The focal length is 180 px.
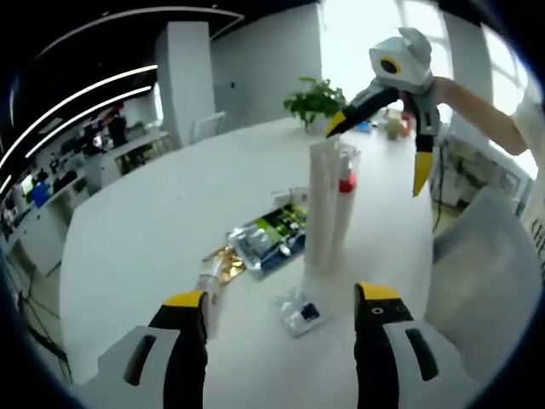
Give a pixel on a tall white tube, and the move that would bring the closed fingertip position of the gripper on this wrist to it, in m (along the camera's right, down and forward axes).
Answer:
(322, 205), offset (0.047, -0.049, 0.049)

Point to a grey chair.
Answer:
(485,263)

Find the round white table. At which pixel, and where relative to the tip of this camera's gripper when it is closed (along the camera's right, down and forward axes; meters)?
(144, 248), offset (-0.276, 0.042, 0.175)

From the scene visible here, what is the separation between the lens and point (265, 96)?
103.81 inches

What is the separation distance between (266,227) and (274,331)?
19.2 centimetres

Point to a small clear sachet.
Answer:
(297, 312)

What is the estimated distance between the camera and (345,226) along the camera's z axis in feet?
0.79

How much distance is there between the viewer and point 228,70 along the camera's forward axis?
8.762 feet

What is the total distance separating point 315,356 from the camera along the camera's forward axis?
0.15m

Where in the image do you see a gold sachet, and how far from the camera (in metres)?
(222,255), 0.286 metres

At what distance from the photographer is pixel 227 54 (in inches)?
97.73

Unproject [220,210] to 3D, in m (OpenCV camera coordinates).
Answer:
(-0.129, 0.013, 0.400)

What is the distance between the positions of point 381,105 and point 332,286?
27.0cm

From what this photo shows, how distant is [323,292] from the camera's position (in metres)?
0.22

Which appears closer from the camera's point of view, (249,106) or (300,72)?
(300,72)

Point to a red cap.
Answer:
(347, 186)

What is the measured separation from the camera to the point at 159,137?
1.92 meters

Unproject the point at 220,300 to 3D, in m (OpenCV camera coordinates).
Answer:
(-0.078, 0.132, 0.217)

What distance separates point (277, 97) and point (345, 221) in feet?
9.46

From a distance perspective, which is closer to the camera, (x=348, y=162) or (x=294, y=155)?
(x=348, y=162)

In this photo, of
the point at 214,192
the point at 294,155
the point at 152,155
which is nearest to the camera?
the point at 214,192

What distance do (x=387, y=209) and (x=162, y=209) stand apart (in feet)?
1.85

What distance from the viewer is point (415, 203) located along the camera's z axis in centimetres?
37.0
